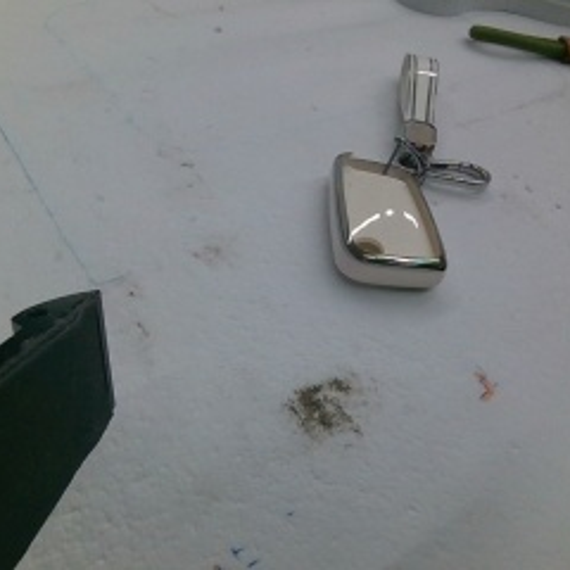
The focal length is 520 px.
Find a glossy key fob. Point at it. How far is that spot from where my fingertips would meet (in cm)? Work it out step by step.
Where the fingertips would meet: pixel (348, 319), depth ≈ 11.4 cm
Glossy key fob: pixel (385, 238), depth ≈ 19.1 cm
Forward = object depth − fingertip depth = 19.1 − 11.4 = 7.7 cm
Right of the fingertips ≈ 2.1 cm
Down from the fingertips ≈ -2.5 cm
Total distance = √(forward² + right² + down²) = √(7.7² + 2.1² + (-2.5)²) = 8.4 cm
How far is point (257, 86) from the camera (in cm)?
28.3
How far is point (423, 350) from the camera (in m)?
0.18
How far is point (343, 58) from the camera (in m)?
0.32
